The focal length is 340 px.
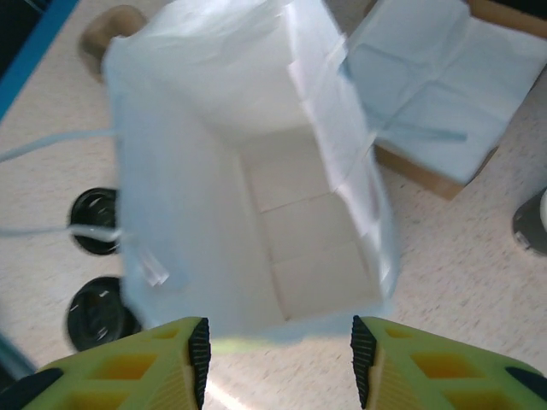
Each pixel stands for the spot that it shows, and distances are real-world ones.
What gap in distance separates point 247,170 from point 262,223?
0.079 meters

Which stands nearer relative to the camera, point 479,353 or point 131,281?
point 479,353

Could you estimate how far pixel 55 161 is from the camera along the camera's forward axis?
552 millimetres

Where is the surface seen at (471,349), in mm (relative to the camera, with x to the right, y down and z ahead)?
(41, 30, 69)

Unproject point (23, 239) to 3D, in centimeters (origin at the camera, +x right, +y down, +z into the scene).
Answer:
(-40.4, 5.0, 53.2)

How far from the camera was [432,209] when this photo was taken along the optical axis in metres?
0.397

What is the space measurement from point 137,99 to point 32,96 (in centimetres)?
52.3

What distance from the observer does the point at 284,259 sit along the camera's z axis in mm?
425

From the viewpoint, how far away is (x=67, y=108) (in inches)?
22.55

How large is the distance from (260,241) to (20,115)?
51.2cm

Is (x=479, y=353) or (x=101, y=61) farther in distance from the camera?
(x=101, y=61)

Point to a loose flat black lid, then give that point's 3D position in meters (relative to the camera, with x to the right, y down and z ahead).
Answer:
[95, 221], at (-0.244, 0.018, 0.452)

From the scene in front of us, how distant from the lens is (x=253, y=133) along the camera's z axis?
16.11 inches

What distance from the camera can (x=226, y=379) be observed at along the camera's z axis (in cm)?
40.8

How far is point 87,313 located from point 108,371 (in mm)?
319

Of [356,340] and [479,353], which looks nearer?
[479,353]

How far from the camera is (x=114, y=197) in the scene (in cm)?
43.5

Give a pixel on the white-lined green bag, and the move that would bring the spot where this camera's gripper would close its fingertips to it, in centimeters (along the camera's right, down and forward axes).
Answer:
(255,171), offset (-2.7, -8.6, 36.9)

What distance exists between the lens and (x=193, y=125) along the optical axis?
313mm
